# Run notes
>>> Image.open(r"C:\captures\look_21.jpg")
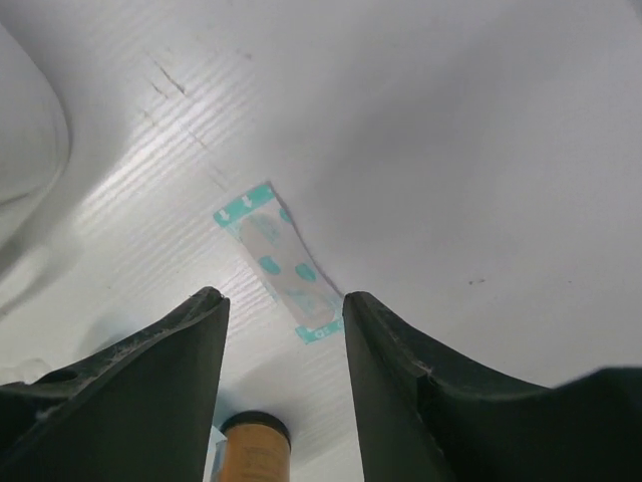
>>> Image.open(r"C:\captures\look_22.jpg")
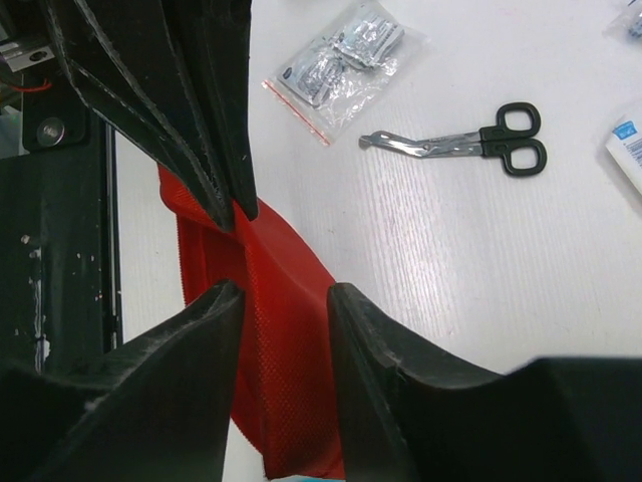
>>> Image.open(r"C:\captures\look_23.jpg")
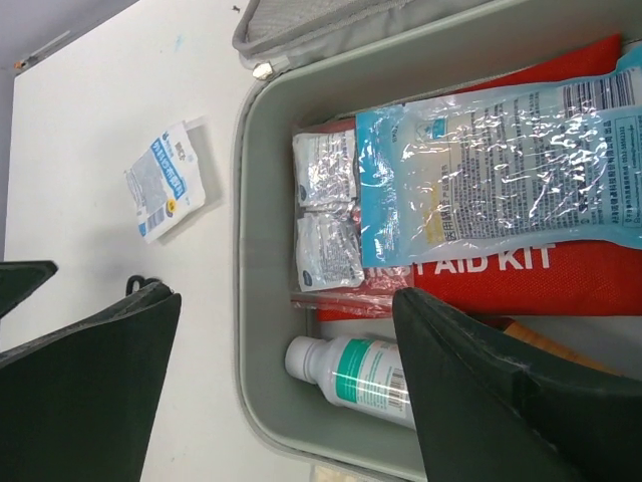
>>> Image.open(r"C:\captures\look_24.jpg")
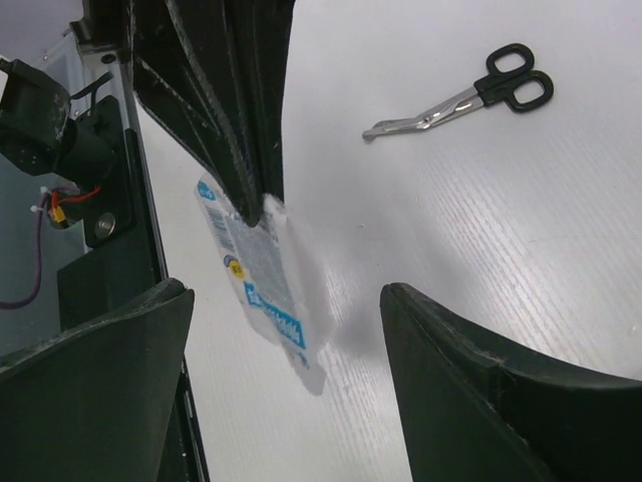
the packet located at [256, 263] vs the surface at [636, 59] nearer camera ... The packet located at [256, 263]
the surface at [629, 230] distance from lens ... 11.4 inches
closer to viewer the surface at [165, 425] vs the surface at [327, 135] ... The surface at [165, 425]
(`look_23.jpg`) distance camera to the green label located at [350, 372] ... 10.1 inches
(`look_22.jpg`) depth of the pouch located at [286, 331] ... 5.2 inches
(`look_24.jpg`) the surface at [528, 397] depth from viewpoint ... 2.4 inches
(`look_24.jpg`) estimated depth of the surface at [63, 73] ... 23.8 inches
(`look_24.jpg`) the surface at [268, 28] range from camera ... 5.8 inches
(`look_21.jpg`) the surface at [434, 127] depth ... 8.5 inches
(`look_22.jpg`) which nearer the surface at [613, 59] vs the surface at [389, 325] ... The surface at [389, 325]
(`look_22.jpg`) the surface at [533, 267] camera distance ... 13.5 inches
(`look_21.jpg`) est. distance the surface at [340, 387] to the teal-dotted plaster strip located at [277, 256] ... 3.6 inches
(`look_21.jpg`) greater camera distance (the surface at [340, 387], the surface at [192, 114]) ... The surface at [340, 387]
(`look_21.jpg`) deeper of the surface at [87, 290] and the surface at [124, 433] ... The surface at [87, 290]
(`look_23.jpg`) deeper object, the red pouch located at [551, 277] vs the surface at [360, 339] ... The surface at [360, 339]
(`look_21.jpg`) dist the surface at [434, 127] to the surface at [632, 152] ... 4.0 inches
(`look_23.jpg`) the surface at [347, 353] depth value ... 10.3 inches
